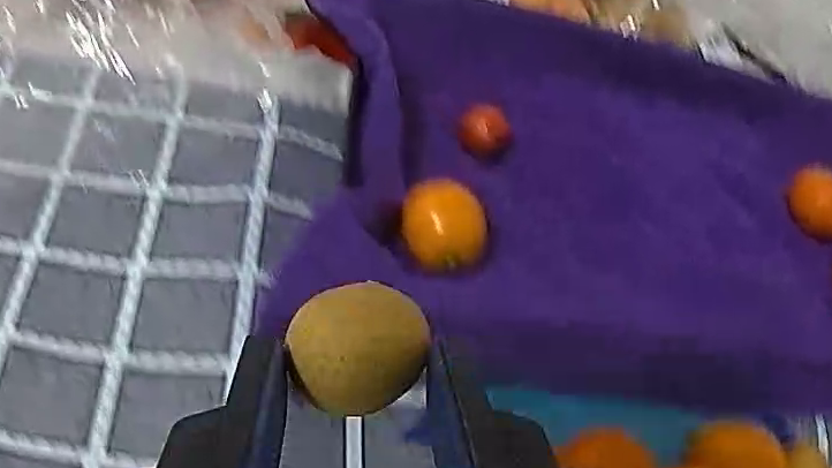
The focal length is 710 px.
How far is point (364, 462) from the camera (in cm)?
21.9
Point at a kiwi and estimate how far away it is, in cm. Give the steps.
Position in the image: (357, 348)
Endpoints: (343, 286), (377, 412)
Size in the image = sqrt((377 - 343)^2 + (412 - 286)^2) = 131 px
Actual size ≈ 2.2 cm
Distance from the camera = focal length * actual size / size in the image = 710 * 2.2 / 131 = 11.9 cm
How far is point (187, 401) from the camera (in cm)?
22.1
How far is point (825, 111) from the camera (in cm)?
38.6
